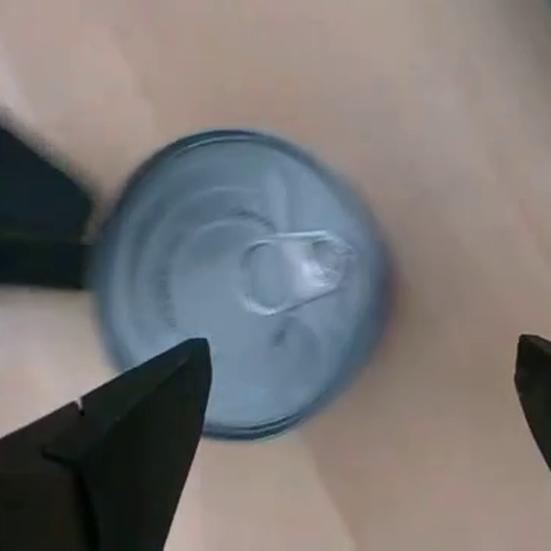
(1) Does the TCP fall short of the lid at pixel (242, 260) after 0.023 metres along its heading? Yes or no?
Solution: yes
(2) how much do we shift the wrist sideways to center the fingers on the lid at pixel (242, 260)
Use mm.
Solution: left by 34 millimetres
